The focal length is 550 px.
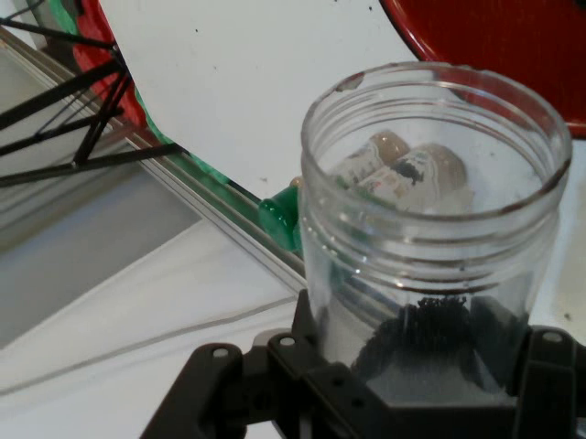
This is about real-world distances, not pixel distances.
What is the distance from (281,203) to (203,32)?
25.8cm

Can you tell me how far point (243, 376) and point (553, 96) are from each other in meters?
0.144

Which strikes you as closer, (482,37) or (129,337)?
(482,37)

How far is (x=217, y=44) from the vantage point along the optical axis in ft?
1.646

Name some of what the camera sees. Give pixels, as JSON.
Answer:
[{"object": "clear plastic jar", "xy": [430, 219]}]

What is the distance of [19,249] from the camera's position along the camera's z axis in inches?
40.32

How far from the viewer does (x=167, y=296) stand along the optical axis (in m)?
0.844

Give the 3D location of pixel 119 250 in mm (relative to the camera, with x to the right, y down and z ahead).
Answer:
(-299, 53, 960)

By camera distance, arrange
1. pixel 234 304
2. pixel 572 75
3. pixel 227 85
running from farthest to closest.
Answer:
pixel 234 304, pixel 227 85, pixel 572 75

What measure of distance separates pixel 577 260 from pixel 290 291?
50.9 centimetres

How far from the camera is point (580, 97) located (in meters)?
0.188

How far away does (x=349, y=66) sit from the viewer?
36.1 cm

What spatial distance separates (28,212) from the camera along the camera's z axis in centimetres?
106.6

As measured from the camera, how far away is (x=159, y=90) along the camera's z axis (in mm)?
708

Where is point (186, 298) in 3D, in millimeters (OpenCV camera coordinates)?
(-159, 119, 831)

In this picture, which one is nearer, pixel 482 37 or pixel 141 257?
pixel 482 37

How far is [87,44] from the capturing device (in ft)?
2.882

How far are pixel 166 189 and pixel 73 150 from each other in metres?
0.260
